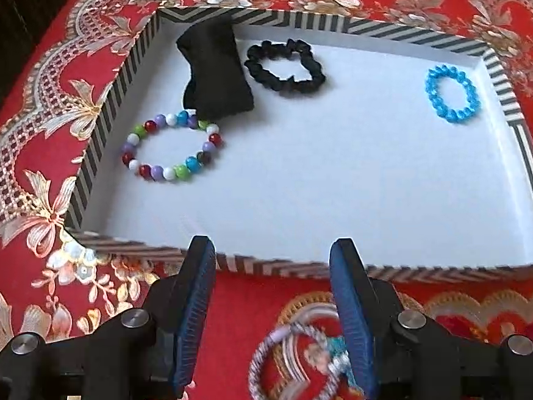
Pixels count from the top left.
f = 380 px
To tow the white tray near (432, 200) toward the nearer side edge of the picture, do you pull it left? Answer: no
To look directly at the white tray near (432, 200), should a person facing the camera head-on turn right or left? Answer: left
